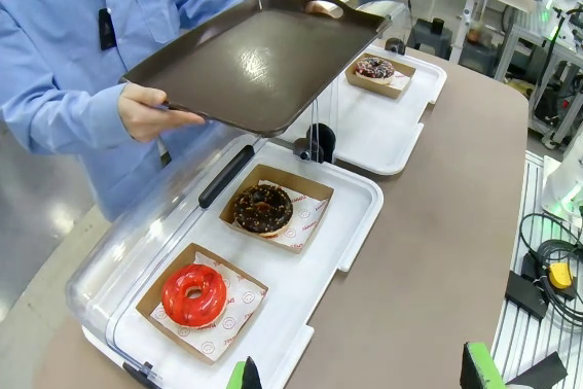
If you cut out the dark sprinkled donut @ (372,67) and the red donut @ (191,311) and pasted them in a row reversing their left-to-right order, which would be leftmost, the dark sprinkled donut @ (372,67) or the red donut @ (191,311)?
the dark sprinkled donut
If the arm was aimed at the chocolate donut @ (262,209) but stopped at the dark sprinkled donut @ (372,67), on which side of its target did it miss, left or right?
right
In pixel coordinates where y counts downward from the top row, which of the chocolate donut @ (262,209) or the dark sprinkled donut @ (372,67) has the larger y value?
the chocolate donut
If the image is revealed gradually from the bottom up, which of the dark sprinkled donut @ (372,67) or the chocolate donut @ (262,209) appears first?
the chocolate donut
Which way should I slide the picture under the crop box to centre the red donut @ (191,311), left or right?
right
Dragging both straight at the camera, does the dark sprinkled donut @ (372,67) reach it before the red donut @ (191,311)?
no
